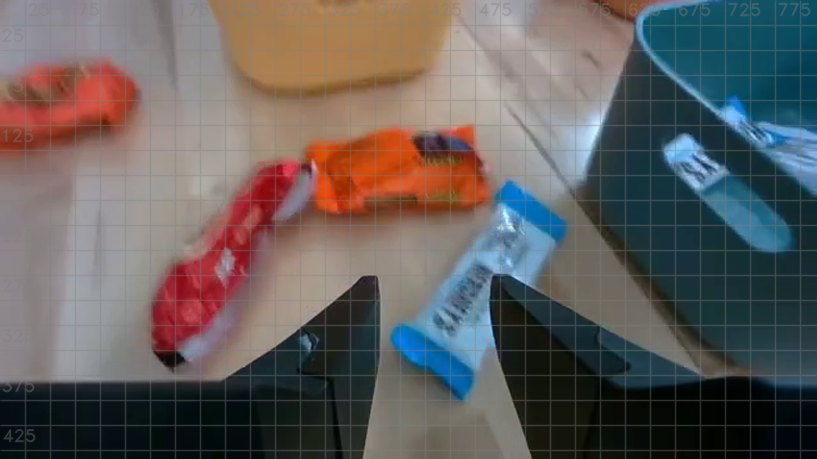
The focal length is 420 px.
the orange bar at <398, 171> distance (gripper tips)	8 cm
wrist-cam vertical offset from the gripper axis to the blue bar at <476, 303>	2 cm down
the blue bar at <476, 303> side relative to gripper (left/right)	Right
